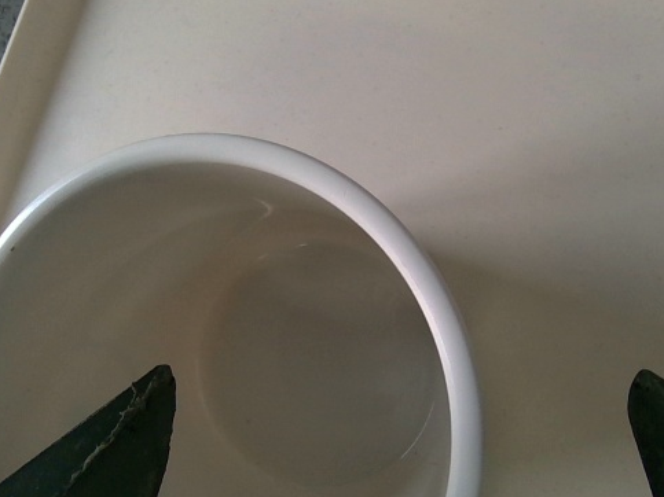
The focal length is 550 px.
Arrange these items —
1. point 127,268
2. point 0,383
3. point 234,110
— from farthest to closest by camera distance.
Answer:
point 234,110
point 127,268
point 0,383

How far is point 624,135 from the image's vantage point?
0.520ft

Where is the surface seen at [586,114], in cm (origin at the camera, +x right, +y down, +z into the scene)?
(7.7, -4.0, 16.2)

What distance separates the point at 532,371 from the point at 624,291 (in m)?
0.035

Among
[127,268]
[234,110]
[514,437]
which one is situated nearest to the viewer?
[127,268]

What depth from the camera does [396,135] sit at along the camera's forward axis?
0.572 ft

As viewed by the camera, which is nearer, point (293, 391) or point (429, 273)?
point (429, 273)

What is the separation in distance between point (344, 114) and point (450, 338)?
0.116 meters

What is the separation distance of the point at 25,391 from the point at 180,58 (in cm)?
13.0

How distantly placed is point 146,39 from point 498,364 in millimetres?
165

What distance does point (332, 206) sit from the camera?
0.300ft

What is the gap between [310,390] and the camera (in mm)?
169

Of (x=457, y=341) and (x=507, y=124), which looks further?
(x=507, y=124)

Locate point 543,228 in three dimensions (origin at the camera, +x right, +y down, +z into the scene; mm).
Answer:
(63, -6, 160)

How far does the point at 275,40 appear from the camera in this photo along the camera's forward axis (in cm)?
18.9

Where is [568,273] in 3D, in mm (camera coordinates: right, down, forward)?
(69, 7, 157)

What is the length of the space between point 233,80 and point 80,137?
60mm

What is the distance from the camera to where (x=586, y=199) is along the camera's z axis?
6.25 inches

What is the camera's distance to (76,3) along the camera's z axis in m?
0.208

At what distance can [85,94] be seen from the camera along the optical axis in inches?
8.01

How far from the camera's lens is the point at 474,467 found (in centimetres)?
7.5

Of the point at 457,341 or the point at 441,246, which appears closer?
the point at 457,341

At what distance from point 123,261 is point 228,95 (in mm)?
88
